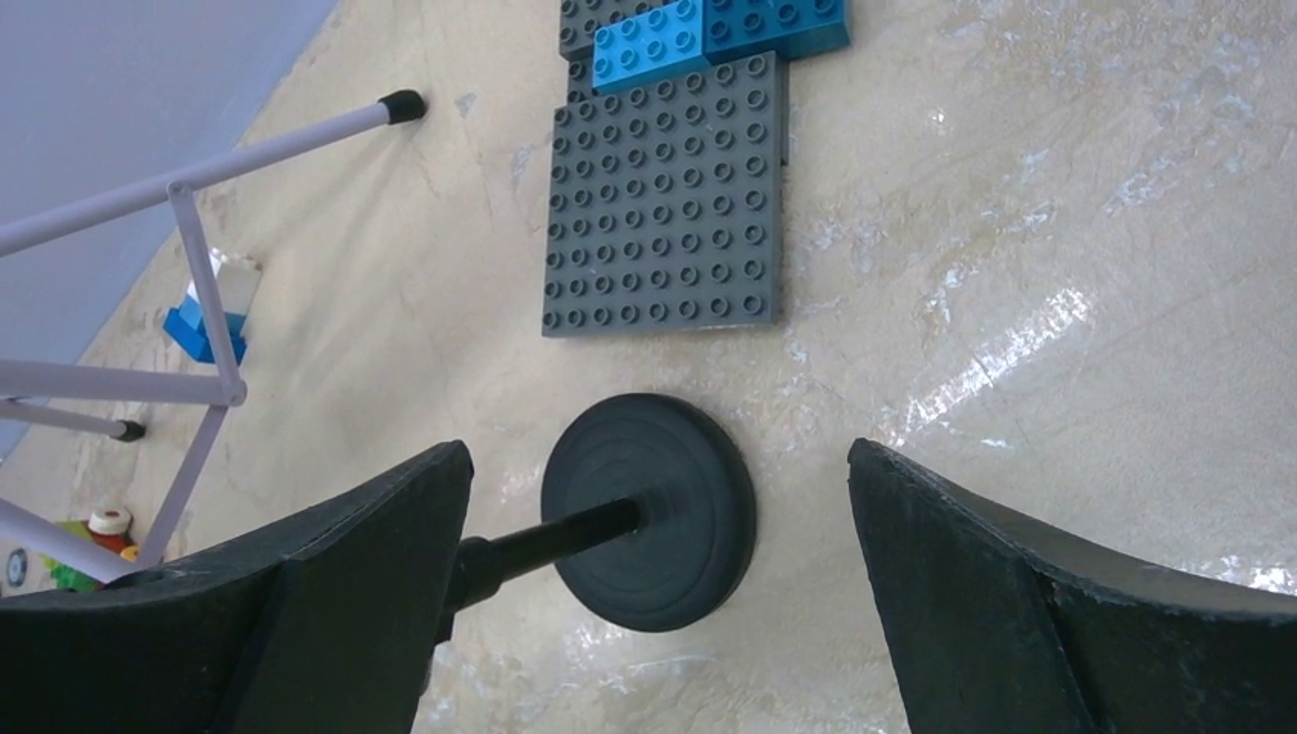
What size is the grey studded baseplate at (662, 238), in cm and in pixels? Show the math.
Real span ≈ 12.3 cm
Opposite edges: (660, 328), (668, 81)
Span in the image = √((668 - 660)² + (328 - 81)²) = 247 px
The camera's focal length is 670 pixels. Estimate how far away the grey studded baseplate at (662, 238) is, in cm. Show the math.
Depth = focal length × real span / span in the image = 670 × 12.3 / 247 = 33.4 cm
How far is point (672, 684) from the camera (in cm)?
31.9
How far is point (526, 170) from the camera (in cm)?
39.7
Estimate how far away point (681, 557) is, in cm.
30.6
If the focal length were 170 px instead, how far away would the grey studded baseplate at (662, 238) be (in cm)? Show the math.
Depth = focal length × real span / span in the image = 170 × 12.3 / 247 = 8.5 cm
